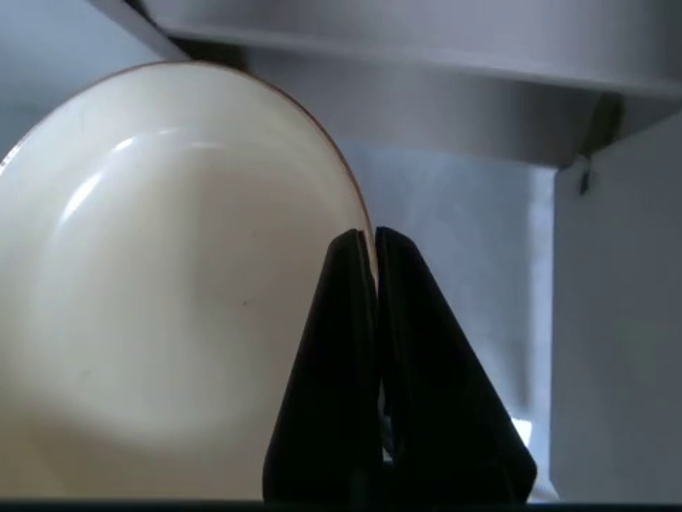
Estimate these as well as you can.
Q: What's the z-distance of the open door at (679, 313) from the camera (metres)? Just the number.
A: 0.275
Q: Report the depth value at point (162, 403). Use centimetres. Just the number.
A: 16.0
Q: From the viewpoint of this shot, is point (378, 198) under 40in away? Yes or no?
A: yes
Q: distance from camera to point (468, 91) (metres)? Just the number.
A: 0.554
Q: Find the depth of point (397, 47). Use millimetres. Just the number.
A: 308
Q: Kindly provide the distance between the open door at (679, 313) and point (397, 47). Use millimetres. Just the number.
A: 240
